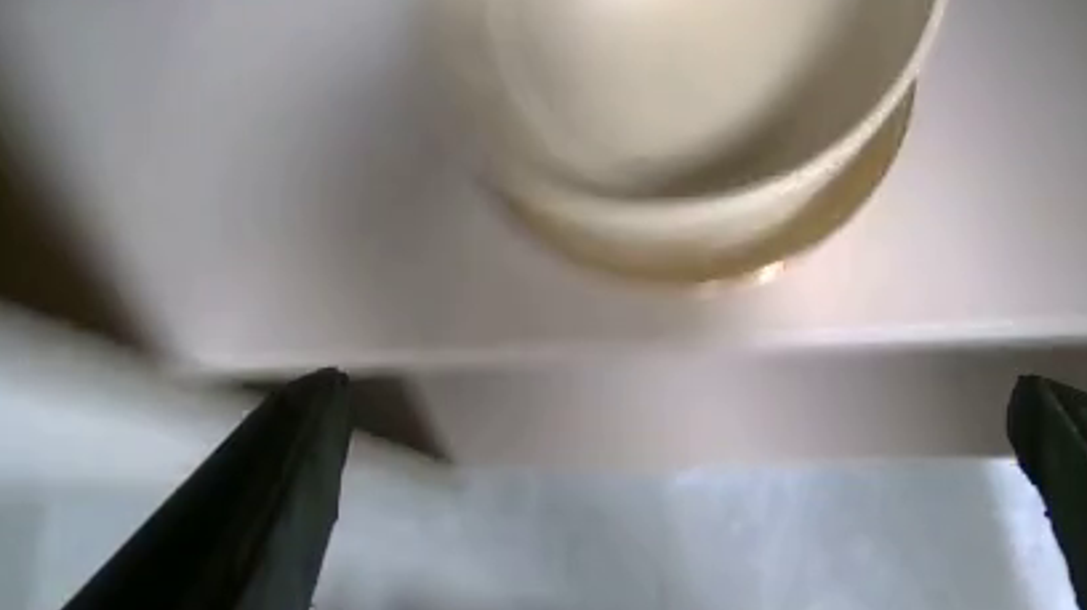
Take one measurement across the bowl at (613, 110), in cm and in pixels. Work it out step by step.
True size ≈ 13.0 cm
Edges: (451, 110), (901, 110)
Apparent size = 901 - 451 = 450 px
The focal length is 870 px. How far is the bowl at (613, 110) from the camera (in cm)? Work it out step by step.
Distance from the camera = focal length × true size / apparent size = 870 × 13.0 / 450 = 25.1 cm
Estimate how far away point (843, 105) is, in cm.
23.9
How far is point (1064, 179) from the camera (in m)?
0.270
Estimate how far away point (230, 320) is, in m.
0.297
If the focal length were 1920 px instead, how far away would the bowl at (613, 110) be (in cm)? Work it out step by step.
Distance from the camera = focal length × true size / apparent size = 1920 × 13.0 / 450 = 55.5 cm
